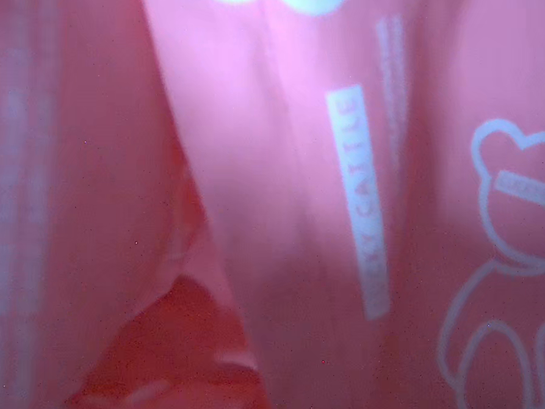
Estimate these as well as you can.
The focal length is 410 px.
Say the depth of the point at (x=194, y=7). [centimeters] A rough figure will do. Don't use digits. Seven centimetres.
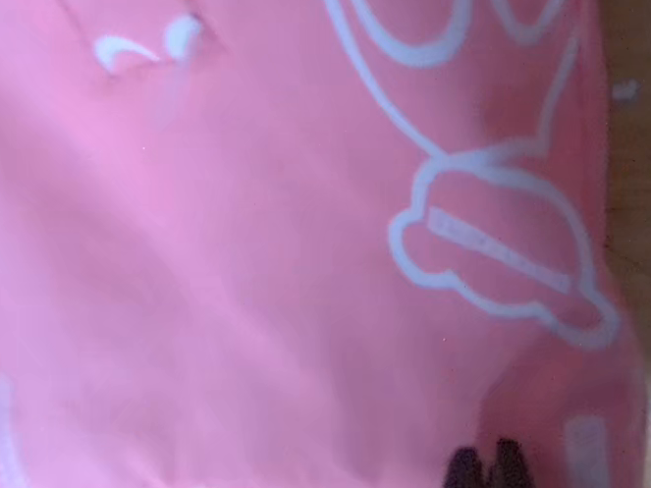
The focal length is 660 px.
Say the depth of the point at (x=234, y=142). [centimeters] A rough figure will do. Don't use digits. Ten centimetres.
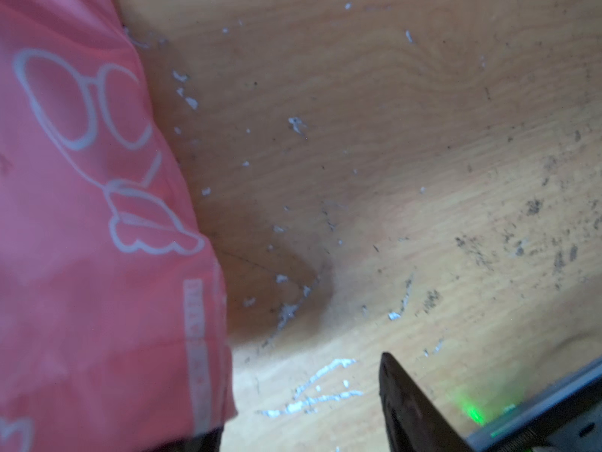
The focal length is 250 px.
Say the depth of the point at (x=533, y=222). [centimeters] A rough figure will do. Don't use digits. Sixteen centimetres.
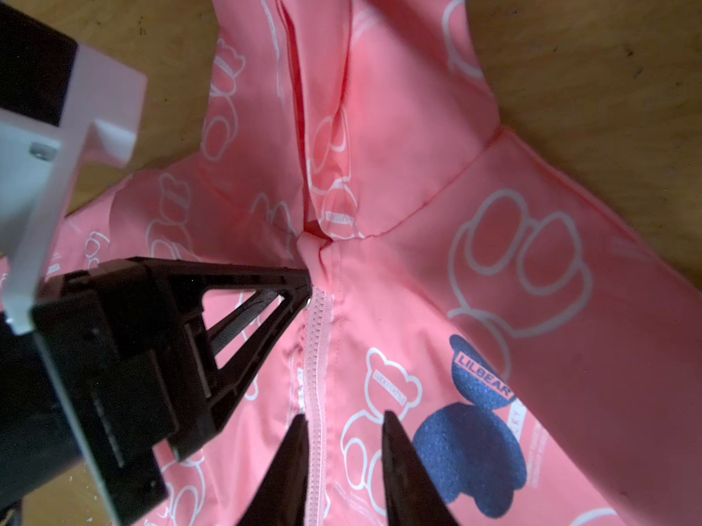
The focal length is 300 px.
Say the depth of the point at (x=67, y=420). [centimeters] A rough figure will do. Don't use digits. Eight centimetres.
